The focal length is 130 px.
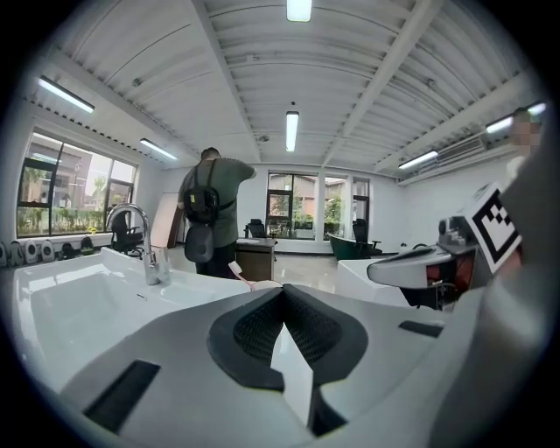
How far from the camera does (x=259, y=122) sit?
211.5cm

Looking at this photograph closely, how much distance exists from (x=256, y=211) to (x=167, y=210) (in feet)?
8.79

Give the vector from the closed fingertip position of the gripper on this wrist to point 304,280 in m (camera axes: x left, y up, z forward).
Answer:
(-0.372, -0.917, 2.016)

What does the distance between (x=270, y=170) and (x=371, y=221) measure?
3.53 m

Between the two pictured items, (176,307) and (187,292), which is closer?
(176,307)

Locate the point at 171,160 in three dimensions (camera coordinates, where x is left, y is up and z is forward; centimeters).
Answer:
(349.1, 199.1, 322.1)

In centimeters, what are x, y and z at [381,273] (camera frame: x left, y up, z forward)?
(-11.2, -5.6, 12.3)

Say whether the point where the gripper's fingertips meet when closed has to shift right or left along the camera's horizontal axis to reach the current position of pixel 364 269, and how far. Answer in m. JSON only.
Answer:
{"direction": "right", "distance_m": 0.821}

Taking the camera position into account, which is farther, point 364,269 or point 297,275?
point 297,275

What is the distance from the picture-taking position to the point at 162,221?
3.07m

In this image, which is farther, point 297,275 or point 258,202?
point 258,202

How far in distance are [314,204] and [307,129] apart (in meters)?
2.12

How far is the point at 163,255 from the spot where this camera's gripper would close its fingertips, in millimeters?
412

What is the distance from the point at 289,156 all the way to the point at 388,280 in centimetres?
393.2

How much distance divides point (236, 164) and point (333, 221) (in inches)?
139.44

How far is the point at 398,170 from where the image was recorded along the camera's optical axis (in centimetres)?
331.4

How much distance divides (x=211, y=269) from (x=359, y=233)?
3.00 meters

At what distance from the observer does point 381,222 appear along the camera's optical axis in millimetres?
3709

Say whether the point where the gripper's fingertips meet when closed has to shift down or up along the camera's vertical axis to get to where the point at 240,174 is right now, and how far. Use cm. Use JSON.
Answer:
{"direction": "up", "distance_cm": 45.4}

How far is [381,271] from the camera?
124 millimetres

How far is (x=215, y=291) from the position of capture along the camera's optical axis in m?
0.33

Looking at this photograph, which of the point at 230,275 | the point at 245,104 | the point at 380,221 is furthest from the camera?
the point at 380,221

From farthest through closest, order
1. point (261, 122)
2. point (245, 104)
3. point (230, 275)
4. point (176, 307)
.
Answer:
point (261, 122) > point (245, 104) > point (230, 275) > point (176, 307)

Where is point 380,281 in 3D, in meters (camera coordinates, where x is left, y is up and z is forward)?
(-0.114, -0.067, 0.125)

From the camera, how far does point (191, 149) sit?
2.83 m

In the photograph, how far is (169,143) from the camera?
7.240 ft

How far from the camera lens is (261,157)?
3.48 m
